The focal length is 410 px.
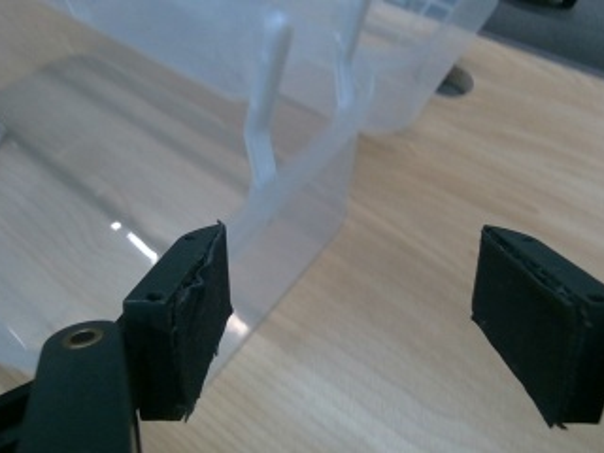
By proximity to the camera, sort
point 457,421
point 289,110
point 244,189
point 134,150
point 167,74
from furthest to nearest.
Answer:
point 167,74 > point 289,110 > point 134,150 > point 244,189 > point 457,421

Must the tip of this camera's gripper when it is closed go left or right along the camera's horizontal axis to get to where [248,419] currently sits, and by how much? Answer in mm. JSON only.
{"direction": "left", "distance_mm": 39}

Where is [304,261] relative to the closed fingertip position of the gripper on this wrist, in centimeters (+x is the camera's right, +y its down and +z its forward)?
(-1.1, 1.5, 13.7)

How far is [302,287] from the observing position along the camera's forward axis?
239 mm

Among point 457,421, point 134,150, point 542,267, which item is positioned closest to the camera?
point 542,267

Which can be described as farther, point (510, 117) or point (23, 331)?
point (510, 117)

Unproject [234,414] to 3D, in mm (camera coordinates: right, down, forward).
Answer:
(-32, 92, 201)

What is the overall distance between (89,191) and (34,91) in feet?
0.438

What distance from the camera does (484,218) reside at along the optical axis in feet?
0.875

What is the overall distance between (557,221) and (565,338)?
0.761 feet

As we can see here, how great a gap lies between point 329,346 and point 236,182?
0.130 metres

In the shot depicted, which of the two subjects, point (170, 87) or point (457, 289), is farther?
point (170, 87)

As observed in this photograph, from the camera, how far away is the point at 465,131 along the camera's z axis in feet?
1.032

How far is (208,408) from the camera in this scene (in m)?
0.202

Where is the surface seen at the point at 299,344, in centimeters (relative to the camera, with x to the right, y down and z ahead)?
(-0.1, 6.3, 22.0)

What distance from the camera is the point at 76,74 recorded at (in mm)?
359

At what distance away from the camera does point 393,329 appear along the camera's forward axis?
0.224 metres

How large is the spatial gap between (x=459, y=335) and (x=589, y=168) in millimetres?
175

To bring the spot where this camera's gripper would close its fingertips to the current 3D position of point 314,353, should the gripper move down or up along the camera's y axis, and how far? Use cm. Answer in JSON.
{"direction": "down", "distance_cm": 6.1}

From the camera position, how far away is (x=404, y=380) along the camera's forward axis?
20.9cm

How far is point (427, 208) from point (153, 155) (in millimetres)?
198

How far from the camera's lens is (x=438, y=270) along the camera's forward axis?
244 mm

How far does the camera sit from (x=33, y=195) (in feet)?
0.921

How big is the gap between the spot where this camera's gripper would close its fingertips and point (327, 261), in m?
0.138

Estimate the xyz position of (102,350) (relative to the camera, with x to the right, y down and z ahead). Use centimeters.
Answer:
(-3.1, 1.9, 6.4)

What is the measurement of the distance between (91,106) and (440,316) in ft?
1.003

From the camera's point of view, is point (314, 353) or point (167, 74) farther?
point (167, 74)
